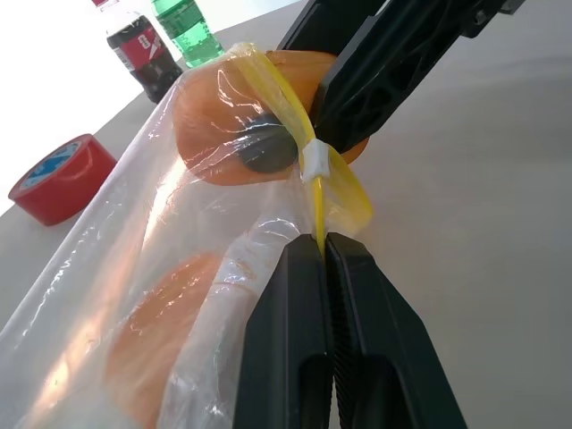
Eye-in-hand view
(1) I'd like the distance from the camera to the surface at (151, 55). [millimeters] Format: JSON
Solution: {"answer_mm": 444}
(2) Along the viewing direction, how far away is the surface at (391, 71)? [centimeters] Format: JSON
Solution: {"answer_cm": 10.5}
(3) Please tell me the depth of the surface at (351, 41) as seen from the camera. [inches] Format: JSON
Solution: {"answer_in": 4.2}
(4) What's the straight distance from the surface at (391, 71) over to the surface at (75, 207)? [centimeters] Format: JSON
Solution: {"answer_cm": 38.8}
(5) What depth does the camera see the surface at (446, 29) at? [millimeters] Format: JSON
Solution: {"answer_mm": 100}
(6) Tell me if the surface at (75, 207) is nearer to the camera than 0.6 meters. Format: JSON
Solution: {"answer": true}
